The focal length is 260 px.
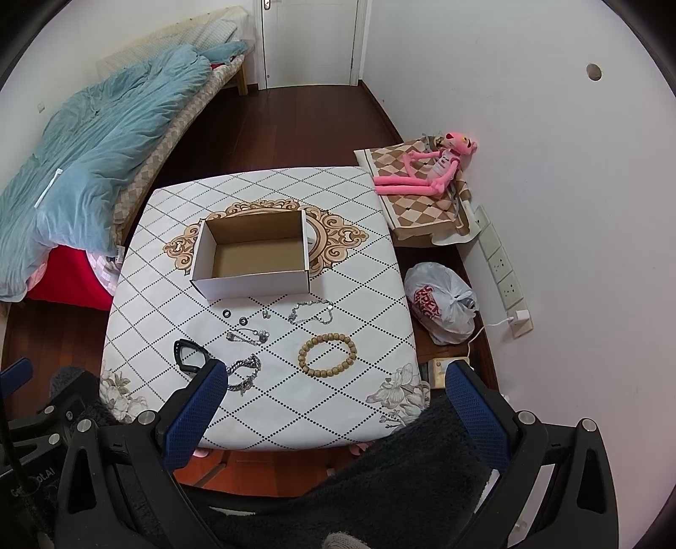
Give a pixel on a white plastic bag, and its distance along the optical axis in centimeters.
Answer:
[440,302], 72.2 centimeters

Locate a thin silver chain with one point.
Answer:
(311, 311)

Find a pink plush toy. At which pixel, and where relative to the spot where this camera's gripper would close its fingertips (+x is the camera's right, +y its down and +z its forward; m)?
(442,166), offset (0.370, -0.458, 0.658)

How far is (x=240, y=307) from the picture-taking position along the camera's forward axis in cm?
40.3

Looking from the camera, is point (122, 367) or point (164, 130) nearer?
point (122, 367)

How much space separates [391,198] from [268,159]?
799 millimetres

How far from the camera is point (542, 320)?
0.522 metres

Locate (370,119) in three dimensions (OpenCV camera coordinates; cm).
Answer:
(24.6, -120.5, 157.8)

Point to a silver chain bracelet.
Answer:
[244,373]

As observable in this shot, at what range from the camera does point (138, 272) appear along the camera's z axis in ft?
1.374

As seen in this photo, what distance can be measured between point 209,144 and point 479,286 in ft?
5.589

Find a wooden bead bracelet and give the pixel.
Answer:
[327,355]

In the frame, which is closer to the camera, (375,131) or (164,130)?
(164,130)

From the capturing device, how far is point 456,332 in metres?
0.762

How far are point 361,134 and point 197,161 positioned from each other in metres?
1.038

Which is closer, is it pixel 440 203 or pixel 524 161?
pixel 524 161

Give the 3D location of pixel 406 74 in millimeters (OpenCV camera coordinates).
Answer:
(385, -1174, 1038)

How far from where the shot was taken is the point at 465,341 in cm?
82.5

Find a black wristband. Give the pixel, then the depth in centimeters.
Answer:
(188,355), 35.8 centimeters

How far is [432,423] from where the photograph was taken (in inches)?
11.26

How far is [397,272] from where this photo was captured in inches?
17.80

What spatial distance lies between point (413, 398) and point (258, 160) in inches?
53.93

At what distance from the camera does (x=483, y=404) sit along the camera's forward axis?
7.5 cm
